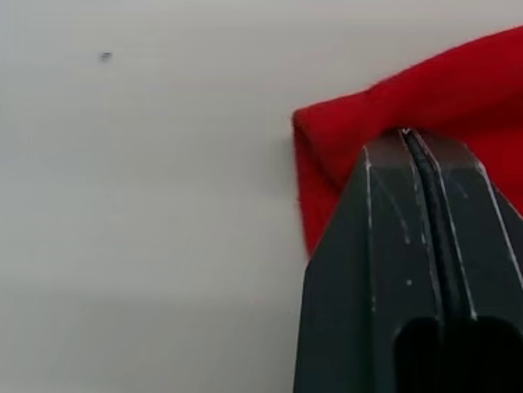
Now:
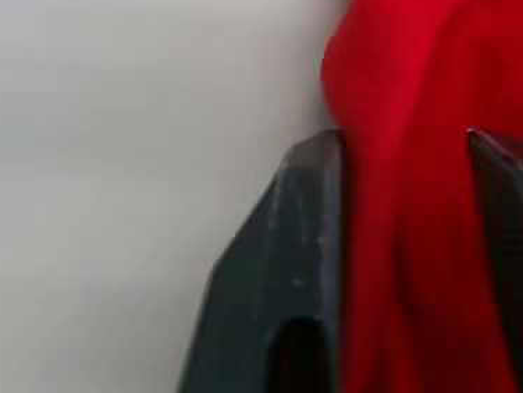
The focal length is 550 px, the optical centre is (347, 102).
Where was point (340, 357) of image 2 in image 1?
on the gripper
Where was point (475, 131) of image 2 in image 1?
on the gripper
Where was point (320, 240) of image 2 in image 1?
on the gripper
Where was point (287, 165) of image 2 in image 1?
on the gripper
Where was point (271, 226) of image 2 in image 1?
on the gripper
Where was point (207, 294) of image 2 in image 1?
on the gripper
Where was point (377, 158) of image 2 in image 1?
moved
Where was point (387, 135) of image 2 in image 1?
moved
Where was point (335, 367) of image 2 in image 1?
on the gripper
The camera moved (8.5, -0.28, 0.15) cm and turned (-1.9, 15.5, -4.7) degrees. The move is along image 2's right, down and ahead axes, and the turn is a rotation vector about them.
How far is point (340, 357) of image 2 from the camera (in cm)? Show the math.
In image 1: it moves with the camera, so can't triangulate
Estimated depth ≈ 6.1 cm
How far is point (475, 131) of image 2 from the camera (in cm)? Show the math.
In image 1: it moves with the camera, so can't triangulate
Estimated depth ≈ 8.6 cm
